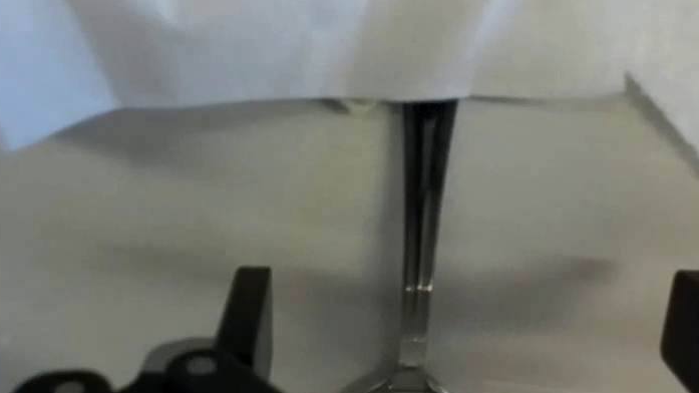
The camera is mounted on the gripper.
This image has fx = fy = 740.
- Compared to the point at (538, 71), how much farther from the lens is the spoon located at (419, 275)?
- 2.4 cm
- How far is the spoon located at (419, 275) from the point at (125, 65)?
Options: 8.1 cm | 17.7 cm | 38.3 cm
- 8.1 cm
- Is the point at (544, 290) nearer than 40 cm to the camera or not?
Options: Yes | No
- Yes
